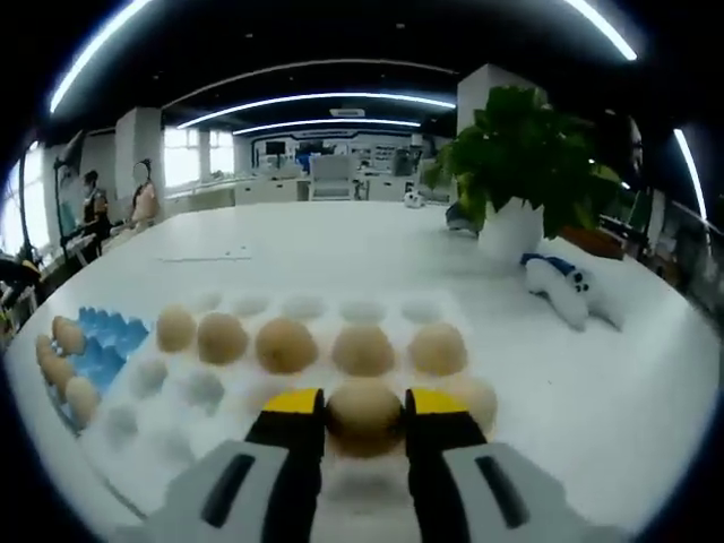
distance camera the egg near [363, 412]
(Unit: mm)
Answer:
The camera is 92 millimetres from the egg near [363, 412].
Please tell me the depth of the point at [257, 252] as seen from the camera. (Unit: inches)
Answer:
I'd estimate 15.8 inches.
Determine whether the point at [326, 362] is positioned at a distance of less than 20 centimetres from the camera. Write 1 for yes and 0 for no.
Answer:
1
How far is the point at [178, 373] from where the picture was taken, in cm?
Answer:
Roughly 12.1 centimetres from the viewpoint.
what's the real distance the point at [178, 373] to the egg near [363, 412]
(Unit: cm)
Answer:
Roughly 13.7 centimetres.
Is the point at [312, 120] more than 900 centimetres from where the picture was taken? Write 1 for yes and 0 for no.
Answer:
0
